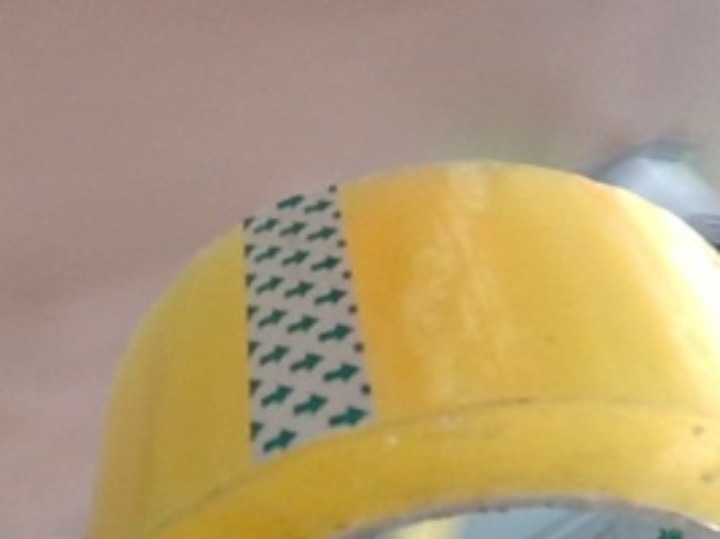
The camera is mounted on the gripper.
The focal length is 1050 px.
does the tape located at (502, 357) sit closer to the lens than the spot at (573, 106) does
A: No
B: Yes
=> B
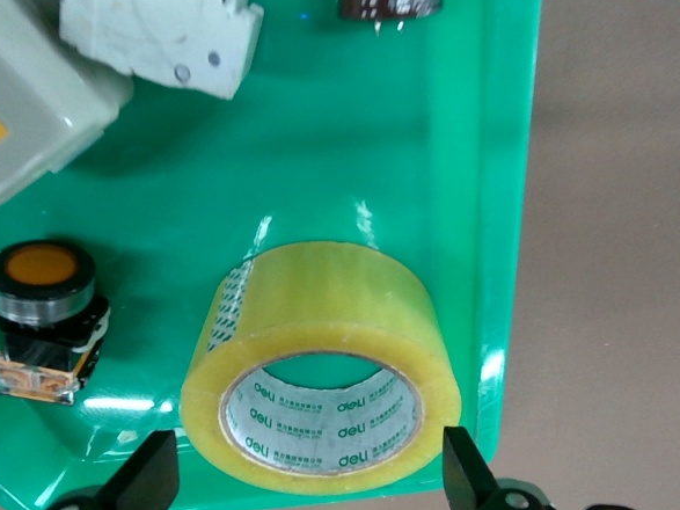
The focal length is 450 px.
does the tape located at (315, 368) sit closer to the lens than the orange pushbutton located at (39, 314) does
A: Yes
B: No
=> B
